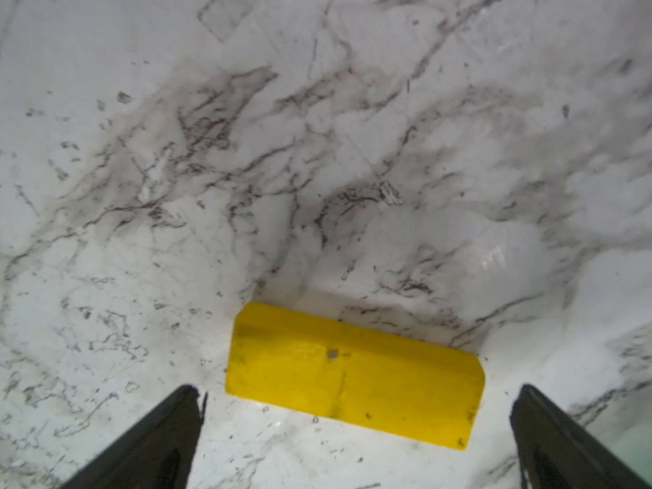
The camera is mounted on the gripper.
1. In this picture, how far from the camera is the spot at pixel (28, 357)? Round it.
0.16 m
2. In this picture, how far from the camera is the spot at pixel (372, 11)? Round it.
0.10 m
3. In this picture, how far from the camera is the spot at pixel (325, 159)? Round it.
0.12 m
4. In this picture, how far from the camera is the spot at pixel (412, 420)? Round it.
0.12 m
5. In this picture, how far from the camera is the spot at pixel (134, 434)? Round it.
0.08 m
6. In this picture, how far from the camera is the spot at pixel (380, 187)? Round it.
0.11 m
